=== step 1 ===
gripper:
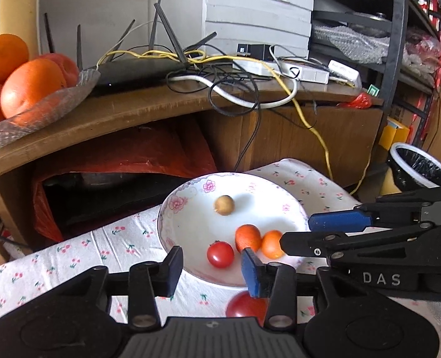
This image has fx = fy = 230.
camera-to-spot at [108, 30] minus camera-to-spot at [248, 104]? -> Something like 5.9 inches.
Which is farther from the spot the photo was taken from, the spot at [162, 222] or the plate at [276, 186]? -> Farther: the plate at [276, 186]
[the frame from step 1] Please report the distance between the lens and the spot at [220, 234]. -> Maybe 11.2 inches.
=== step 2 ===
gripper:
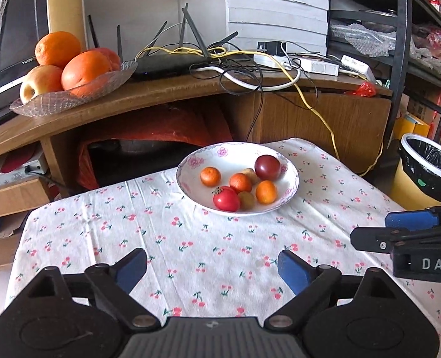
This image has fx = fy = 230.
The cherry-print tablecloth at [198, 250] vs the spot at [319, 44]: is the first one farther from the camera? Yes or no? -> no
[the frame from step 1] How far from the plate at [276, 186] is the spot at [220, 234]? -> Just about 4.1 inches.
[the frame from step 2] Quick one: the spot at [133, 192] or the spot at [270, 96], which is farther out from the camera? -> The spot at [270, 96] is farther.
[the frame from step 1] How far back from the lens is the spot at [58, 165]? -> Roughly 11.9 inches.
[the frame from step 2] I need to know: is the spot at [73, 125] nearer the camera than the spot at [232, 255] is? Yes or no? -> no
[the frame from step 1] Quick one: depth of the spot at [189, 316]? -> 7.8 inches or so.
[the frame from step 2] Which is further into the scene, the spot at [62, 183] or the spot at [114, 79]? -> It's the spot at [62, 183].
